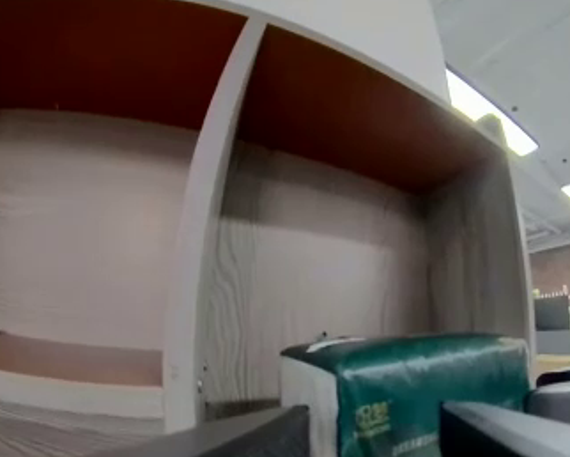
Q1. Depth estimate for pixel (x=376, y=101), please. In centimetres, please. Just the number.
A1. 20.5

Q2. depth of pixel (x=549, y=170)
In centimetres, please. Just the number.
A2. 208.7

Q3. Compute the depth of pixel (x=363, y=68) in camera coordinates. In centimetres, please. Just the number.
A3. 17.9

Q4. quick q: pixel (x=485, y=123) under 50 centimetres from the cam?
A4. yes

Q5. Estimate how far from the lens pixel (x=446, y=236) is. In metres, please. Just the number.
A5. 0.270

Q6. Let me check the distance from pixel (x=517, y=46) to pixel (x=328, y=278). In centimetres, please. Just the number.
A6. 217.7

